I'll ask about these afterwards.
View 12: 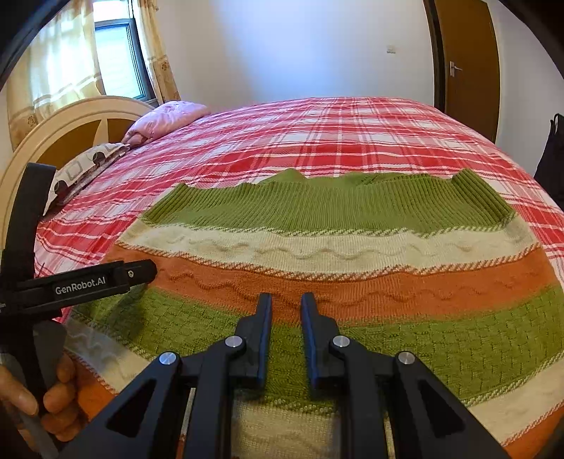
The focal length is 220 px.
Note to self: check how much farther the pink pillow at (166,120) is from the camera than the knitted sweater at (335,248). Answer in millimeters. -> 861 millimeters.
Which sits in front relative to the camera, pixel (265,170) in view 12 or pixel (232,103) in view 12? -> Pixel (265,170) in view 12.
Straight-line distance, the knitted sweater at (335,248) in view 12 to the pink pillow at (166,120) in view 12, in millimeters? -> 1350 millimeters.
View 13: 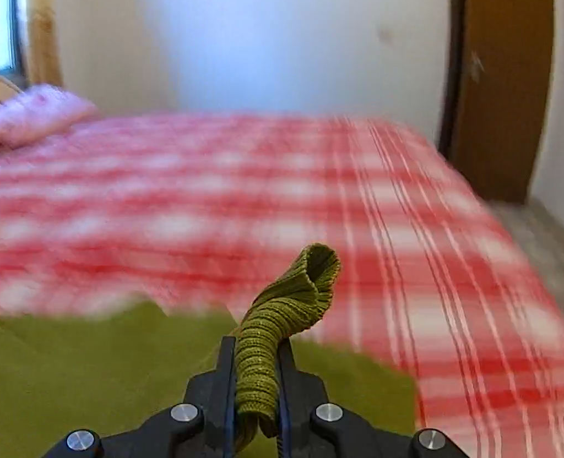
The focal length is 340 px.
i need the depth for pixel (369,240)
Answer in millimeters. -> 458 millimeters.
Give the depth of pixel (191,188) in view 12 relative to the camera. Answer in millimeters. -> 249 millimeters.
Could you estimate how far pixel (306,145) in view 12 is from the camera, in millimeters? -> 338 millimeters.
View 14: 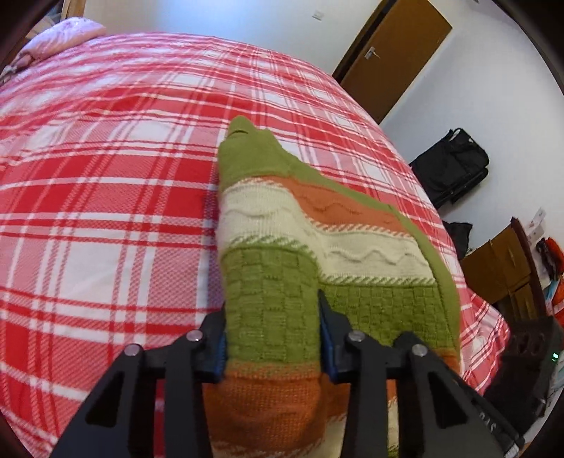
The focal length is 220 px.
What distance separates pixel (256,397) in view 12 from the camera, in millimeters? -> 82 millimeters.
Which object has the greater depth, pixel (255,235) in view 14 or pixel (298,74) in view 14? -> Pixel (298,74) in view 14.
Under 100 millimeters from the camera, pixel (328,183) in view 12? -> No.
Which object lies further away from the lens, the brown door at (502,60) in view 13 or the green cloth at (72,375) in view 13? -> The brown door.
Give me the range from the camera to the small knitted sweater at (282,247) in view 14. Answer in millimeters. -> 102 millimeters.
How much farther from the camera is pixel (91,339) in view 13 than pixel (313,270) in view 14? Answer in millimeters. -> 168 millimeters.
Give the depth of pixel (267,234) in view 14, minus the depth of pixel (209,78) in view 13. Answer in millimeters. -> -1902 millimeters.
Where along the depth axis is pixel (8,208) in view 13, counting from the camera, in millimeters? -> 544 millimeters.
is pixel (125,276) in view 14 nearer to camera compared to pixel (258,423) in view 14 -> No.
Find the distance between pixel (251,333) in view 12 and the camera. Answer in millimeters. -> 85 millimeters.
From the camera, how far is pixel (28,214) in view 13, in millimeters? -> 519 millimeters.
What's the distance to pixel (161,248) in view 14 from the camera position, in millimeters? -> 128 millimeters.
